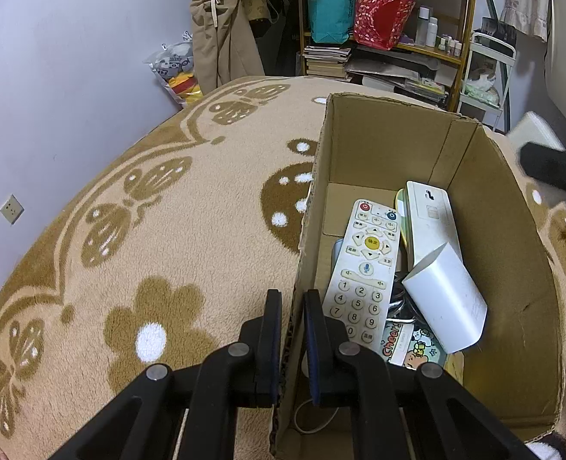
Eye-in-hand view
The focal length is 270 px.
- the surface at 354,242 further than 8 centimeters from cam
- yes
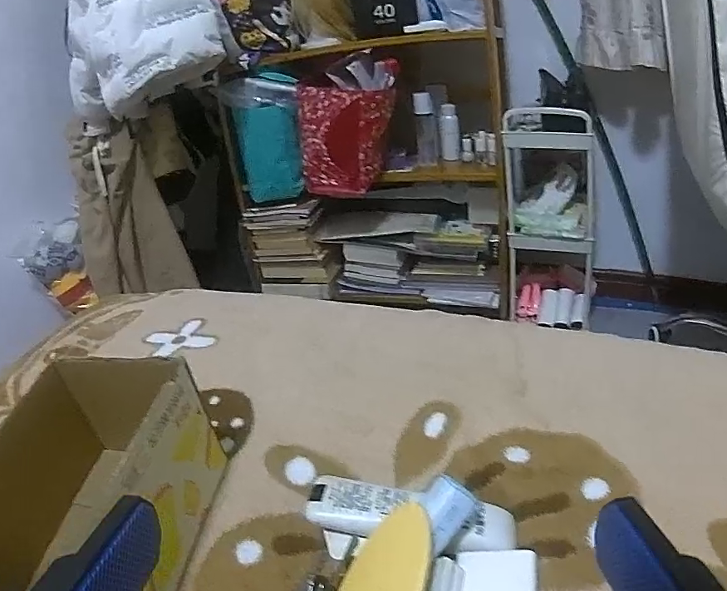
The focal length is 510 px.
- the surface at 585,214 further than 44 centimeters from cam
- yes
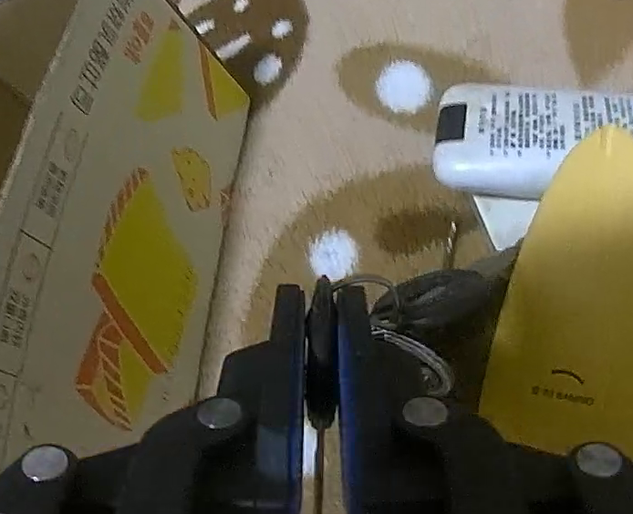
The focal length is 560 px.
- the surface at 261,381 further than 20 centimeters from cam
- no
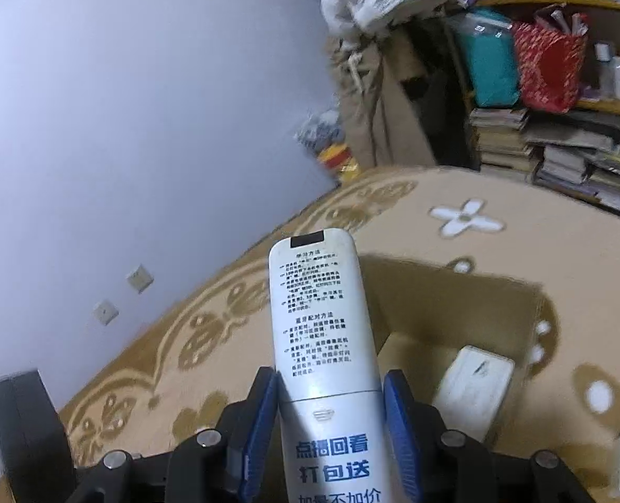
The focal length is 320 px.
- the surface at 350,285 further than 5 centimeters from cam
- yes
